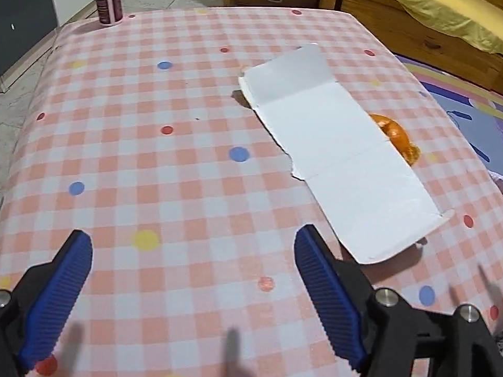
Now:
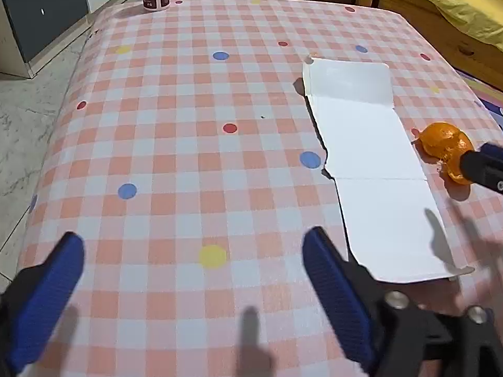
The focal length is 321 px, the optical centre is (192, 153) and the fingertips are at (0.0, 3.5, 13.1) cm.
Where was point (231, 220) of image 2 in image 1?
[164, 211]
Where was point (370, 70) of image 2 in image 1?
[307, 70]
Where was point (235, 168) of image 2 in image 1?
[169, 165]
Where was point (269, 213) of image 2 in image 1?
[198, 207]
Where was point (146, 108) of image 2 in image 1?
[95, 117]
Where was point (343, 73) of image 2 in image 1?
[280, 74]
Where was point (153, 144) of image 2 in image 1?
[99, 148]
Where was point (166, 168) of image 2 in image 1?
[109, 169]
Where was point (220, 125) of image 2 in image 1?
[159, 127]
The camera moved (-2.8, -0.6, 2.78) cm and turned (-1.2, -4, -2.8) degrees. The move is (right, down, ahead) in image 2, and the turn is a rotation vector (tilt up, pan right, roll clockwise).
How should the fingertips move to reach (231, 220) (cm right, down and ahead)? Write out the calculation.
Same point in image 1: (164, 211)
Lens distortion: small
Without the rotation = (164, 211) rotated by (1.2, 4, 2.8) degrees = (184, 203)
Shift in x = 184 - 231 = -47 px
Pixels from centre = 184 - 192 = -8 px
Depth = (focal length * move right - pixels from centre * move ahead) / shift = (321 * (-2.8) - (-8) * 2.78) / (-47) = (-898.8 - (-22.24)) / (-47) = -876.56 / (-47) = 18.7 cm
Right of the camera = (x - centre x) * depth / focal length = (231 - 192) * 18.7 / 321 = 2.3 cm
Down from the camera = (y - centre y) * depth / focal length = (220 - 153) * 18.7 / 321 = 3.9 cm
From the fingertips = (right, down, depth) - fingertips = (2.3, 3.9, 18.7) - (0.0, 3.5, 13.1) = (2.3, 0.4, 5.6) cm
Between the fingers? no
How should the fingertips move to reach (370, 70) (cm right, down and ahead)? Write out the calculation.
Same point in image 1: (307, 70)
Lens distortion: too large to triangulate
Depth ~ 23.9 cm
Right of the camera ~ 15.3 cm
Down from the camera ~ -7.1 cm
From the fingertips = (right, down, depth) - fingertips = (15.3, -7.1, 23.9) - (0.0, 3.5, 13.1) = (15.3, -10.6, 10.8) cm
Between the fingers? no
